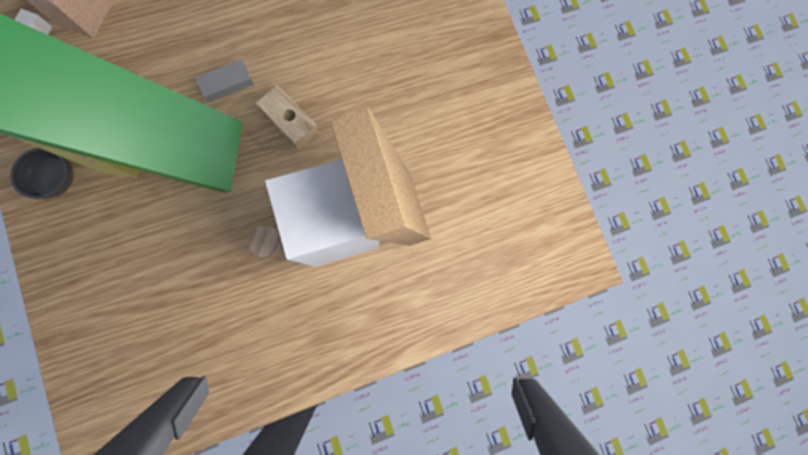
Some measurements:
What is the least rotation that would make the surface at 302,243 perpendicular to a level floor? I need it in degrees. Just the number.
90

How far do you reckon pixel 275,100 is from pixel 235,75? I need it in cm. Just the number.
7

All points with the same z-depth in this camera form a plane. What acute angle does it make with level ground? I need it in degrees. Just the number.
9

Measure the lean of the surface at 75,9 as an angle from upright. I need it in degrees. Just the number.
0

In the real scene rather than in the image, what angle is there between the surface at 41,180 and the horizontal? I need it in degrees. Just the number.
0

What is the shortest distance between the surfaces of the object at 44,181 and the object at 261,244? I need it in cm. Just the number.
24

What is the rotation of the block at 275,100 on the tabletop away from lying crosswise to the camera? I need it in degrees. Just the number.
45

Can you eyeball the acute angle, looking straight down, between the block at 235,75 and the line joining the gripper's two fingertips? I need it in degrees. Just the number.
27

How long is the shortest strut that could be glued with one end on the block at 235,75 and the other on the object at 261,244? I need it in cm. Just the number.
20

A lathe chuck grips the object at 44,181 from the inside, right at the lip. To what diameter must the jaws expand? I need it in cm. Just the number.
6

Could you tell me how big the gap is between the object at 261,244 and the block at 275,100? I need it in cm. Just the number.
11

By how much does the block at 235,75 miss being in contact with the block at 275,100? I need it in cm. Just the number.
3

